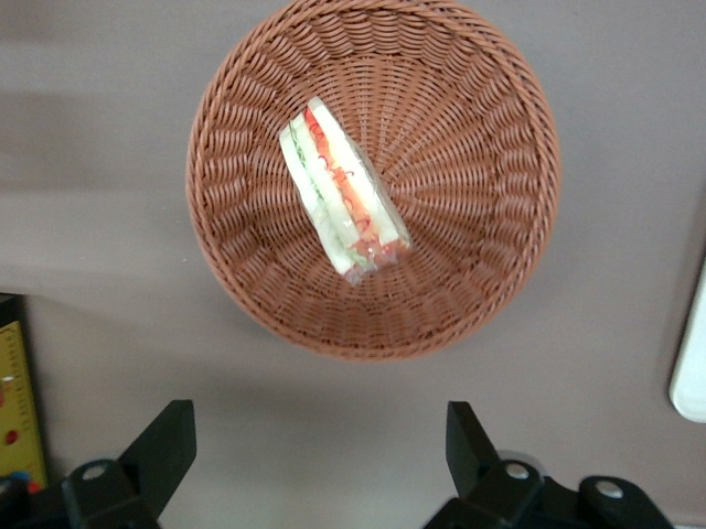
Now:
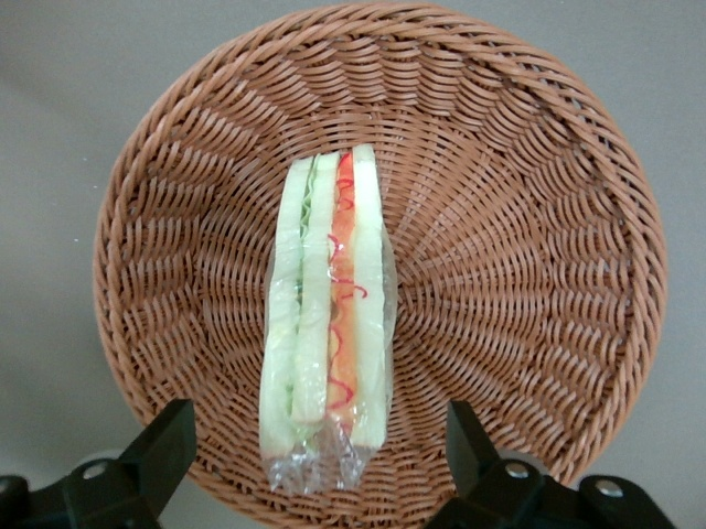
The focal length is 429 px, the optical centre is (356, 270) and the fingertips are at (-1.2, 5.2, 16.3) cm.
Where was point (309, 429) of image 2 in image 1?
[357, 248]
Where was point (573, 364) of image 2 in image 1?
[515, 202]
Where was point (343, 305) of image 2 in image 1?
[344, 184]
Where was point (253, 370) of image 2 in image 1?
[328, 278]
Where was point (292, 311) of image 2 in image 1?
[319, 202]
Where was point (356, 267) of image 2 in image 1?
[341, 163]
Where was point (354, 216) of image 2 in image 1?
[326, 138]
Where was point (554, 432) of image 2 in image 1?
[508, 255]
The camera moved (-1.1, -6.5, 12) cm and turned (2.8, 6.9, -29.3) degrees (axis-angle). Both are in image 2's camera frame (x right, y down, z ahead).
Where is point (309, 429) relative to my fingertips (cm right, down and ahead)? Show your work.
Same point in image 1: (357, 248)
Lens distortion: small
Without the rotation = (357, 248) rotated by (-2.8, -6.9, 29.3) degrees = (313, 258)
Disparity in y = 258 - 429 = -171 px
Pixels from centre = 258 - 270 = -12 px
Depth = (focal length * move down - pixels from centre * move ahead) / disparity = (429 * (-6.5) - (-12) * 12) / (-171) = (-2788.5 - (-144)) / (-171) = -2644.5 / (-171) = 15.5 cm
Right of the camera = (x - centre x) * depth / focal length = (309 - 356) * 15.5 / 429 = -1.7 cm
Down from the camera = (y - centre y) * depth / focal length = (429 - 270) * 15.5 / 429 = 5.7 cm
Offset = (right, down, depth) - fingertips = (-1.7, 5.7, 15.5) - (-1.2, 5.2, 16.3) = (-0.5, 0.5, -0.8) cm
Between the fingers? yes
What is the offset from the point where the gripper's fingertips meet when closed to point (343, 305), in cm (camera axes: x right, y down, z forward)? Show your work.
Same point in image 1: (344, 184)
Lens distortion: small
Without the rotation = (344, 184) rotated by (-2.8, -6.9, 29.3) degrees = (333, 197)
Disparity in y = 197 - 305 = -108 px
Pixels from centre = 197 - 270 = -73 px
Depth = (focal length * move down - pixels from centre * move ahead) / disparity = (429 * (-6.5) - (-73) * 12) / (-108) = (-2788.5 - (-876)) / (-108) = -1912.5 / (-108) = 17.7 cm
Right of the camera = (x - centre x) * depth / focal length = (343 - 356) * 17.7 / 429 = -0.5 cm
Down from the camera = (y - centre y) * depth / focal length = (305 - 270) * 17.7 / 429 = 1.4 cm
Offset = (right, down, depth) - fingertips = (-0.5, 1.4, 17.7) - (-1.2, 5.2, 16.3) = (0.7, -3.8, 1.4) cm
Between the fingers? no
